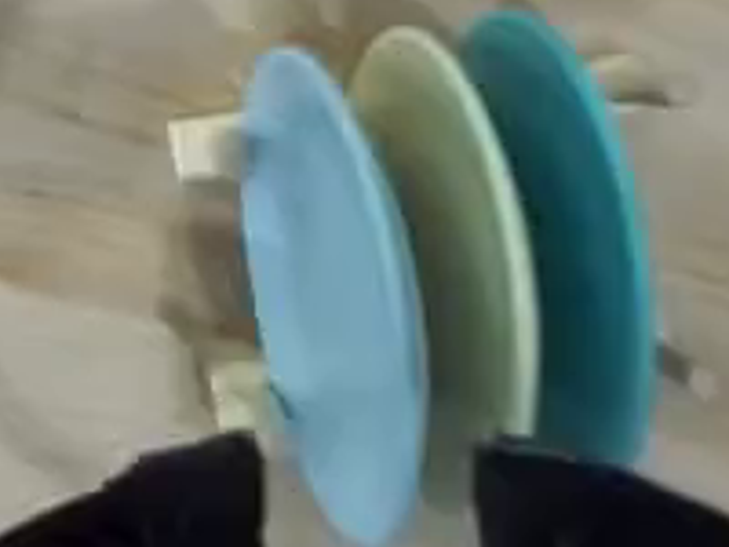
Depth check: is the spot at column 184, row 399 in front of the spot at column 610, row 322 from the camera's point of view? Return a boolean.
false
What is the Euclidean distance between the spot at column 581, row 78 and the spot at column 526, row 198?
2.5cm
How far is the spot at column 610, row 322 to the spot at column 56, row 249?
16.8cm
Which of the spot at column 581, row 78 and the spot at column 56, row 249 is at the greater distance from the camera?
the spot at column 56, row 249
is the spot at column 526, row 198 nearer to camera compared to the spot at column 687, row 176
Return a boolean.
true
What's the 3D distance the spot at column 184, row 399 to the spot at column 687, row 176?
15.5cm
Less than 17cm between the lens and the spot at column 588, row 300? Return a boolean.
false
